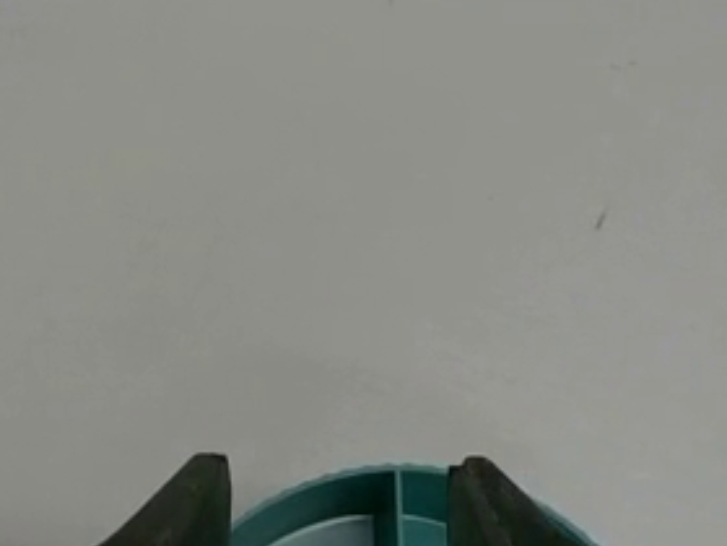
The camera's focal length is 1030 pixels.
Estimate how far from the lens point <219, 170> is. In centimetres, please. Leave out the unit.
41.6
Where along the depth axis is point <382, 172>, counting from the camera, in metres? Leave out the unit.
0.422
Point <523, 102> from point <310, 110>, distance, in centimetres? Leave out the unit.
9.1
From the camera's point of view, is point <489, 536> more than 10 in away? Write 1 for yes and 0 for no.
0
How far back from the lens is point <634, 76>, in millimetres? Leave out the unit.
449
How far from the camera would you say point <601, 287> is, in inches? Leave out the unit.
16.1
